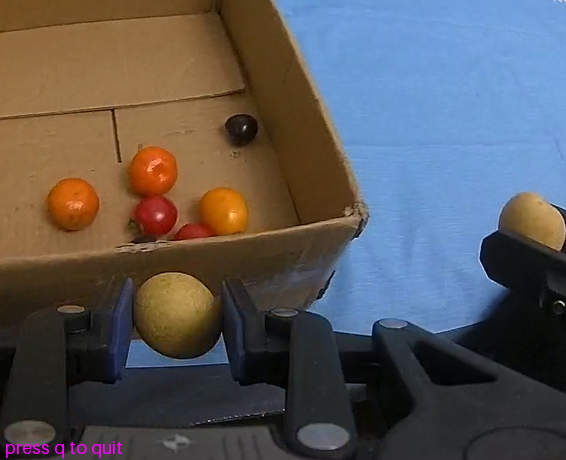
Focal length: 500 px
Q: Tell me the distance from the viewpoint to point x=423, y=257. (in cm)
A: 44.4 cm
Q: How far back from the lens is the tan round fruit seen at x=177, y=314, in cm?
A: 12.7 cm
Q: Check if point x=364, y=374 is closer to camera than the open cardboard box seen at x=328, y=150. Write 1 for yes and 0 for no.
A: 1
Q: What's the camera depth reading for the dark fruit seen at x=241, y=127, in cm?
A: 42.5 cm
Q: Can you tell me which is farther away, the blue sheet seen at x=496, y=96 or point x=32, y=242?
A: the blue sheet seen at x=496, y=96
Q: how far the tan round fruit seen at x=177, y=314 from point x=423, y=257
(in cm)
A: 35.4 cm
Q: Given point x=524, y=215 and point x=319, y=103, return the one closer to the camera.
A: point x=524, y=215
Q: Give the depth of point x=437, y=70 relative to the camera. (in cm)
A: 58.5 cm
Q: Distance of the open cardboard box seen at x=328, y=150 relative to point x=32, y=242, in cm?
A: 23.2 cm
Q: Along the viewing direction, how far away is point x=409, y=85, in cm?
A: 56.1 cm
